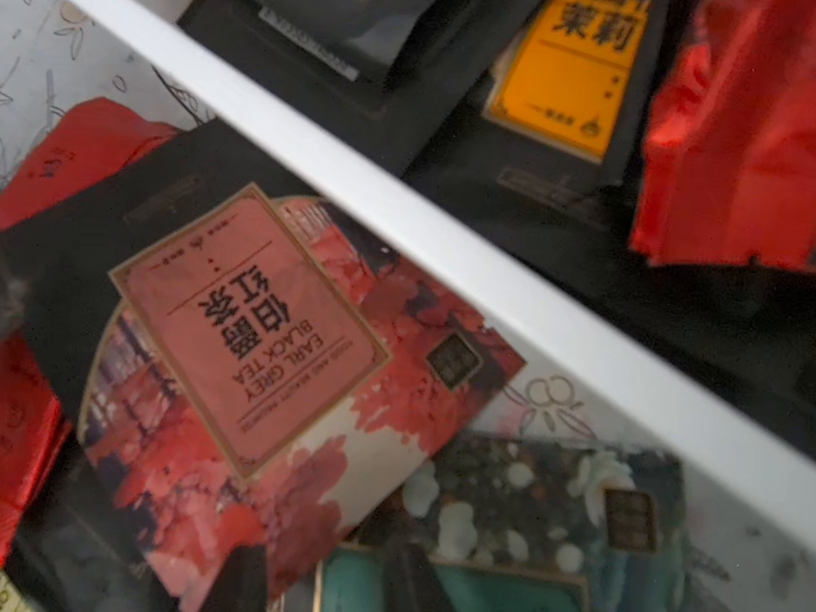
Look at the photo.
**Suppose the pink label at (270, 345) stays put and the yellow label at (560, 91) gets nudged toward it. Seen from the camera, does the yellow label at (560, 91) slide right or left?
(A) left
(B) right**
A

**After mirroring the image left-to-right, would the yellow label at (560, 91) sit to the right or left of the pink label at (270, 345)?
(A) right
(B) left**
B

